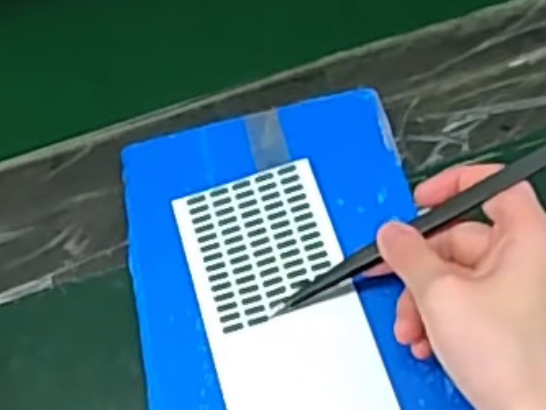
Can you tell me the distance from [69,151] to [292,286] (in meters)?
0.14

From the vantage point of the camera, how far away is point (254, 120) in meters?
0.45

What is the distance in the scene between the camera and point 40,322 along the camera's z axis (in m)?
0.41

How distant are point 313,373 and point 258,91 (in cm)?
16.3

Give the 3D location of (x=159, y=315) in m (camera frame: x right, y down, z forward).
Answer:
(-0.049, 0.048, 0.404)

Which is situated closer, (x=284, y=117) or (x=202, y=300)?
(x=202, y=300)

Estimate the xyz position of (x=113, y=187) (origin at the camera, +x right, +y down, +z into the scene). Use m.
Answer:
(-0.076, -0.008, 0.448)

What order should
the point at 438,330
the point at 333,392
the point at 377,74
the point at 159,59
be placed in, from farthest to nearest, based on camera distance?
the point at 159,59 > the point at 377,74 > the point at 333,392 > the point at 438,330

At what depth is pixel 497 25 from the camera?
490mm

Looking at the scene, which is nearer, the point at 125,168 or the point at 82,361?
the point at 82,361

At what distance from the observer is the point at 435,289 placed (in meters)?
0.33

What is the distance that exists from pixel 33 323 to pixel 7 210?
0.07 metres

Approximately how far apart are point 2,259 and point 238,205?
113mm

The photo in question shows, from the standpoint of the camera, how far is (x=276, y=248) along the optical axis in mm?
416

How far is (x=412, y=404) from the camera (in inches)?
14.58

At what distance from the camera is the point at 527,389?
1.034 ft

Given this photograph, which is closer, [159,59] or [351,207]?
[351,207]

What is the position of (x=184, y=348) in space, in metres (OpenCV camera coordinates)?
(-0.037, 0.060, 0.394)

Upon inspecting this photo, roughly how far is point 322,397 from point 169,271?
89mm

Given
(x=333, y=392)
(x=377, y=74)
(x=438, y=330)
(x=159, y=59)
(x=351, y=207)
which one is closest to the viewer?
(x=438, y=330)

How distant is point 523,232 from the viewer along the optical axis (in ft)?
1.12

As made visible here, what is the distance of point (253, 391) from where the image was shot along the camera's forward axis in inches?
15.04

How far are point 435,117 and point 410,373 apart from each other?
14.1 cm
